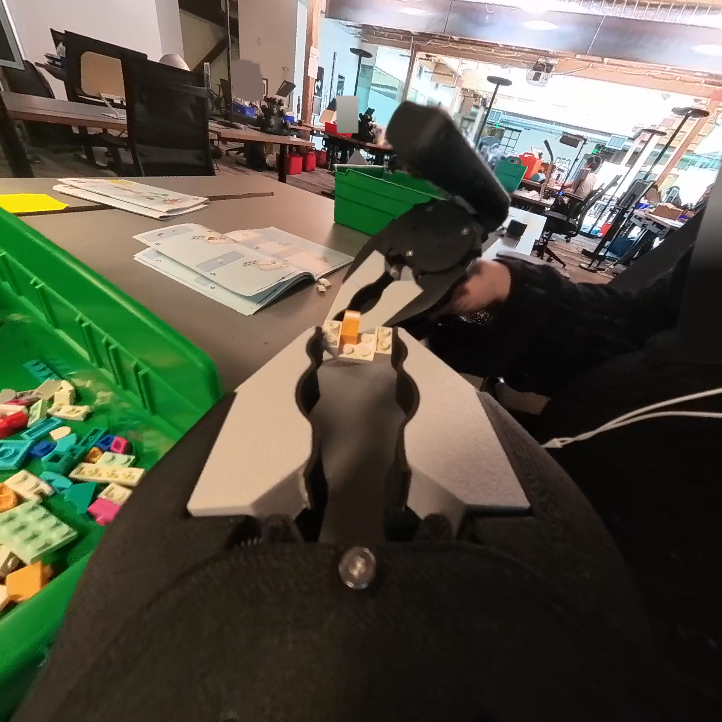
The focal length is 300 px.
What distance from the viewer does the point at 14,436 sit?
0.17m

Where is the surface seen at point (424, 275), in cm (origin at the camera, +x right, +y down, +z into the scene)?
(4.8, -6.5, 23.1)

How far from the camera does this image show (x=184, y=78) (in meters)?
1.64

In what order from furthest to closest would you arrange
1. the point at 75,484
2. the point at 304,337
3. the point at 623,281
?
the point at 623,281 → the point at 75,484 → the point at 304,337

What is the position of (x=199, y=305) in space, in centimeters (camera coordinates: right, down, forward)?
(-16.4, -5.7, 30.8)

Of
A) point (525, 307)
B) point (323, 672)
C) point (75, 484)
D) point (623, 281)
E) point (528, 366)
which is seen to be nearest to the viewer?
point (323, 672)

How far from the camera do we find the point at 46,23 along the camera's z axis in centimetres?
418.8

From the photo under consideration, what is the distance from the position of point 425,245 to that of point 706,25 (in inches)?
251.65

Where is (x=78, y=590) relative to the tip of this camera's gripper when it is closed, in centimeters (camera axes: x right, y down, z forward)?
(-4.8, 5.4, -10.1)

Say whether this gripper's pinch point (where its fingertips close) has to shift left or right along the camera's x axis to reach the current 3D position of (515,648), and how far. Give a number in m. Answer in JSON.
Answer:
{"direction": "right", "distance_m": 0.021}

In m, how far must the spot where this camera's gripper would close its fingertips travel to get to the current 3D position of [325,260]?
0.34

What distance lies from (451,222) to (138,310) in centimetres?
21.0

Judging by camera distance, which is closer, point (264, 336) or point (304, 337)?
point (304, 337)

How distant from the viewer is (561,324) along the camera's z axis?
10.51 inches

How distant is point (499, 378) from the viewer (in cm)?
32.3

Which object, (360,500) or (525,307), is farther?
(525,307)

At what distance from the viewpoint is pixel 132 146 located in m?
1.68

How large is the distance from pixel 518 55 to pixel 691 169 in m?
3.22

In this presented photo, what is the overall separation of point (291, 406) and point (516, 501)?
6.1cm

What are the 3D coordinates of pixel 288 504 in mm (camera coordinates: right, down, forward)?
(-16, 32, 67)

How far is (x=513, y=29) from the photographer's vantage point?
178.44 inches

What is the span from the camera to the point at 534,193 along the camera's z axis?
3.75m

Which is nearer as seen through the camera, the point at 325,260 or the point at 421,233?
the point at 421,233

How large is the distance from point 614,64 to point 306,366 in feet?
24.43

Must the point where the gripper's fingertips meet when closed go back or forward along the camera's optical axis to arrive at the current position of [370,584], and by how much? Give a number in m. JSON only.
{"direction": "back", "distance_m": 0.102}

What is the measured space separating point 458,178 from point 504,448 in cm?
17.3

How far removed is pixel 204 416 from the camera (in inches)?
3.33
